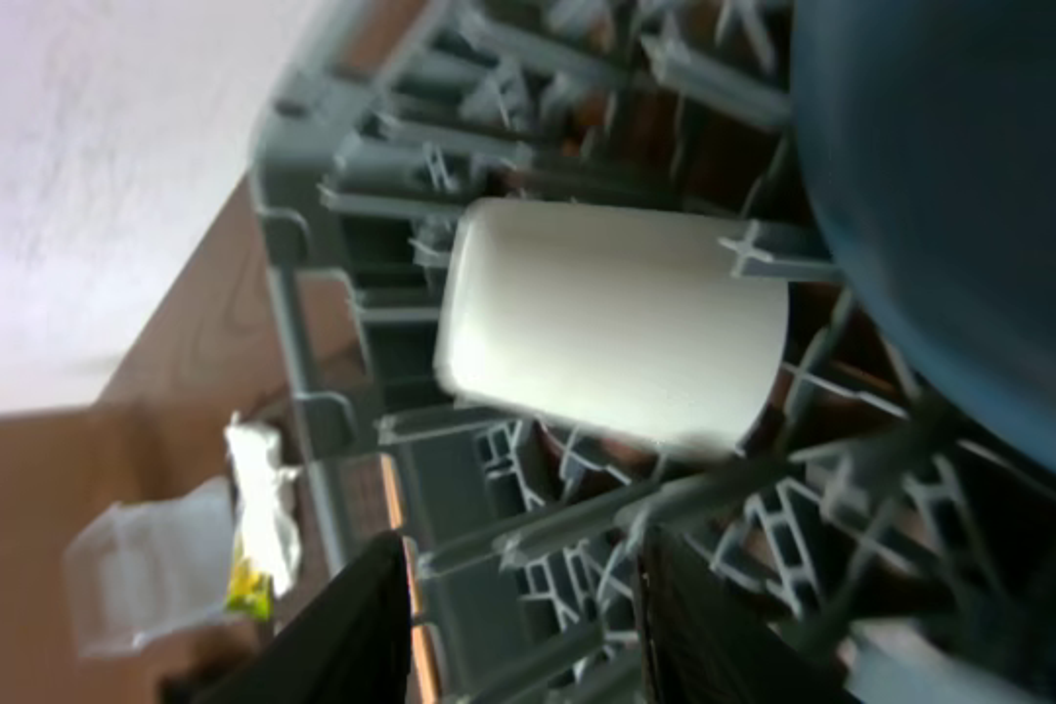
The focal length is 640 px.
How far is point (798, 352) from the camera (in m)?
0.212
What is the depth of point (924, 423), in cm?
17.9
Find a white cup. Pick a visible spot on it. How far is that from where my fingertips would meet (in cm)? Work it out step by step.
Where the fingertips would meet: pixel (509, 582), depth: about 9.5 cm
White cup: pixel (605, 335), depth: about 16.2 cm
Forward = object depth - fingertip depth = 16.2 - 9.5 = 6.7 cm
Right of the fingertips: about 2.4 cm
Down from the fingertips: about -3.8 cm
Total distance = sqrt(forward^2 + right^2 + down^2) = sqrt(6.7^2 + 2.4^2 + (-3.8)^2) = 8.1 cm
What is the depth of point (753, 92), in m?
0.175
